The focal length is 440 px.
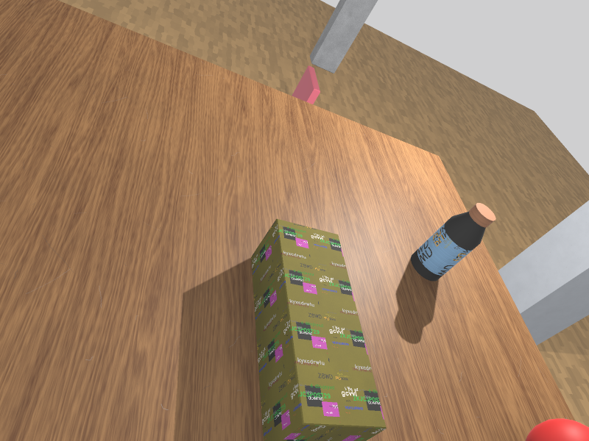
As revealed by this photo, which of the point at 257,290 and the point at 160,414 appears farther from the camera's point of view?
the point at 257,290

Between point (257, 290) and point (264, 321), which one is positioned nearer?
point (264, 321)

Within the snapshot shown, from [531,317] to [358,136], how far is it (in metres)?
1.492

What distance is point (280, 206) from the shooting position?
557mm

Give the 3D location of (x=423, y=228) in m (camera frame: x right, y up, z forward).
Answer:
(0.203, -0.013, 0.686)

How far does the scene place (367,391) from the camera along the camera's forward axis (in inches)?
13.56

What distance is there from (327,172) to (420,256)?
0.185m

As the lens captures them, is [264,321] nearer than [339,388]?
No

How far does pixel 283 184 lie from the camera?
59.1 cm

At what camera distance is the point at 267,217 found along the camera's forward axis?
0.530 m

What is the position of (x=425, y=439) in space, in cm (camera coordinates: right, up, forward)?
(12.6, -21.2, 42.2)

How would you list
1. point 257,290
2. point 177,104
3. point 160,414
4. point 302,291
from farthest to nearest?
1. point 177,104
2. point 257,290
3. point 302,291
4. point 160,414

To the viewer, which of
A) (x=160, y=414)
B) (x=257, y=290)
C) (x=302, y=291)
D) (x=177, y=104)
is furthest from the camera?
(x=177, y=104)

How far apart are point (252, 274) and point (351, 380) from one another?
0.161m

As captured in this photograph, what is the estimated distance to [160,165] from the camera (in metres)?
0.503

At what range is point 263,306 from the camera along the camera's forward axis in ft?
1.350

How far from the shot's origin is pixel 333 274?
1.369 ft

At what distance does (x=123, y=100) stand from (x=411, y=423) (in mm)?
497

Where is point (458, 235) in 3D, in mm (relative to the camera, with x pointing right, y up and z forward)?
(206, -19, 550)

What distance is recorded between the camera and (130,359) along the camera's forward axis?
1.124ft

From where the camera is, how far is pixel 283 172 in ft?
2.000

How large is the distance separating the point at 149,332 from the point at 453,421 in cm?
32.0

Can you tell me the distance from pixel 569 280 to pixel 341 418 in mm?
1691
